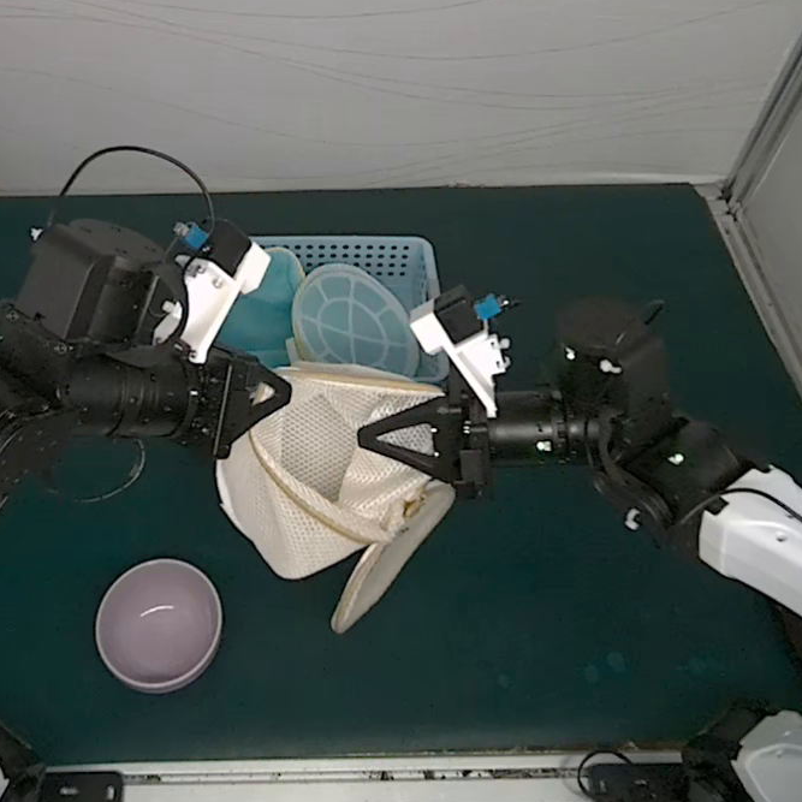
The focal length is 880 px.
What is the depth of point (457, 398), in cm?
66.1
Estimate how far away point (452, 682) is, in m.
0.830
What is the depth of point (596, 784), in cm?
76.6
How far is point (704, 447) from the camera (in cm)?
59.1
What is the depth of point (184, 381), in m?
0.548
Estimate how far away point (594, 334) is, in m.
0.597
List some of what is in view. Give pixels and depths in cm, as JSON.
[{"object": "lilac ceramic bowl", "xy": [158, 619], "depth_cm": 84.8}]
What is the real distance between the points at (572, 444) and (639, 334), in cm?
9.9
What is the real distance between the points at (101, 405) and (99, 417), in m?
0.014
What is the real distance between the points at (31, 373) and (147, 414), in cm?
8.5
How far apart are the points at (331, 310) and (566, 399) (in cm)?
45.3
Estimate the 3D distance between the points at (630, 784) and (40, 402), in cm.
65.4
